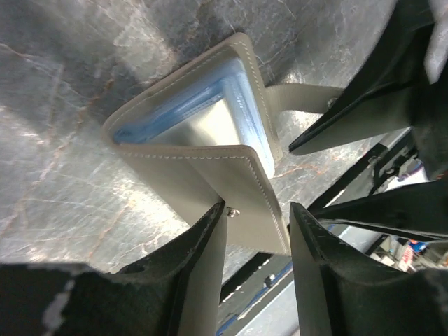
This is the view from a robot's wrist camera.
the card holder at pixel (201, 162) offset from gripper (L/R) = Left 0.9 in.
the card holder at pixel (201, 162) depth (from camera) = 5.0 in.
